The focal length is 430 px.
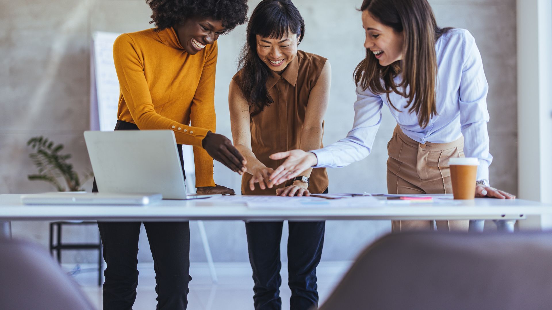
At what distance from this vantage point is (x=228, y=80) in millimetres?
3518

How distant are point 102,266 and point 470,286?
3323mm

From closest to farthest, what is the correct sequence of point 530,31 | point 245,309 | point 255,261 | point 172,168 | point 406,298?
point 406,298
point 172,168
point 255,261
point 245,309
point 530,31

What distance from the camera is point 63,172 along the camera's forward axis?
320 centimetres

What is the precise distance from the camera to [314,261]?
168 centimetres

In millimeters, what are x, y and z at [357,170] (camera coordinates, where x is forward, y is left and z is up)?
(3488, -668, -126)

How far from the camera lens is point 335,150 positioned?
157cm

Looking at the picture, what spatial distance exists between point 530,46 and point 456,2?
0.68 metres

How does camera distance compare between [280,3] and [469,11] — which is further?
[469,11]

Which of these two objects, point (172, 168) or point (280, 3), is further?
point (280, 3)

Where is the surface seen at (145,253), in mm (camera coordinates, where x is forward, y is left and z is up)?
(3387, 1041, -783)

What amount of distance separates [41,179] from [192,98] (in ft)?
7.39

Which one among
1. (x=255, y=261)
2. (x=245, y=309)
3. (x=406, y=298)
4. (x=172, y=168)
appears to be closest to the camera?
(x=406, y=298)

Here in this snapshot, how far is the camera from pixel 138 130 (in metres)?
1.14

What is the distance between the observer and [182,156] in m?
1.71

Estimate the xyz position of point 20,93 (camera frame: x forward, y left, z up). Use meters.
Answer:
(3.40, 2.03, 0.49)

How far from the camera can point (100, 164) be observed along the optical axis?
1.20m

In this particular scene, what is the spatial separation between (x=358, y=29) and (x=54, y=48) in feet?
8.06

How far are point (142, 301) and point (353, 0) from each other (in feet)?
9.12

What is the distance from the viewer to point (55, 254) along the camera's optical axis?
130 inches

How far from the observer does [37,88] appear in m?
3.41

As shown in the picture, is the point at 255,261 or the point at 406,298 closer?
the point at 406,298

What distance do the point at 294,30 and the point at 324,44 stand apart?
184cm
